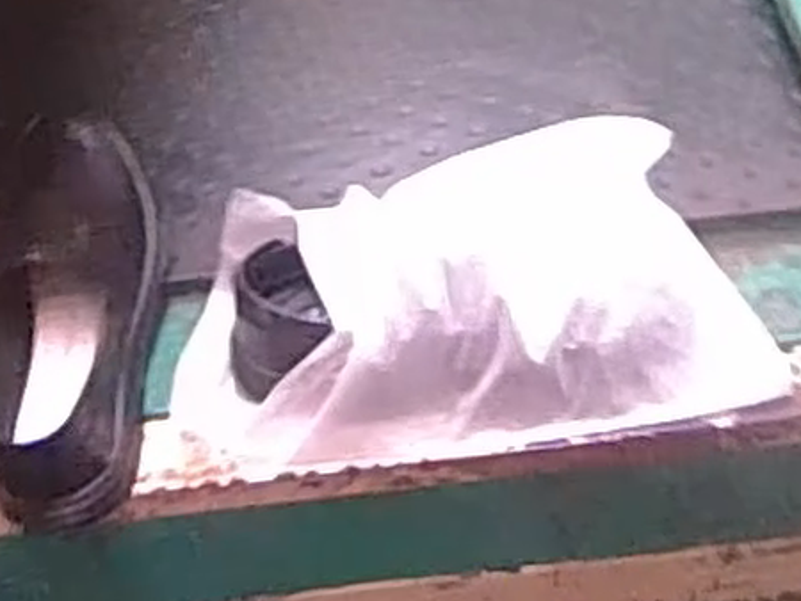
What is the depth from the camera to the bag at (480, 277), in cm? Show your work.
Opposite edges: (171, 425), (765, 323)
Real span across the line of sight: about 36.8 cm
Span in the image = sqrt((765 - 171)^2 + (425 - 323)^2) = 603 px
Focal length: about 1260 px
Distance = focal length * real span / span in the image = 1260 * 36.8 / 603 = 76.9 cm
